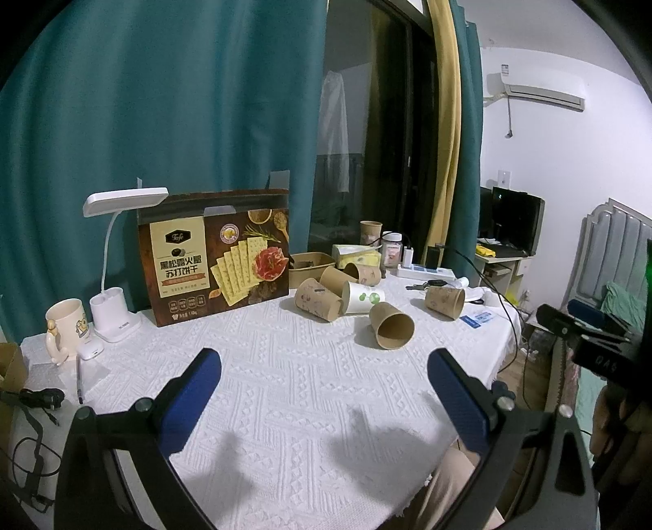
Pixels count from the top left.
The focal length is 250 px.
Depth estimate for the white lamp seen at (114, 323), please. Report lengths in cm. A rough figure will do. Roughly 38 centimeters.
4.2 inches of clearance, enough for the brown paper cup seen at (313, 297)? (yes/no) yes
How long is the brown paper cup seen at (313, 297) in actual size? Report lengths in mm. I'd guess 101 millimeters.
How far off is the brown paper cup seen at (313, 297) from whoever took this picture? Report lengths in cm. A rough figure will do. The brown paper cup seen at (313, 297) sits about 51 centimeters away.
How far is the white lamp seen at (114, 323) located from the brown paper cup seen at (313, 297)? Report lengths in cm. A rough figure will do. ~44 centimeters
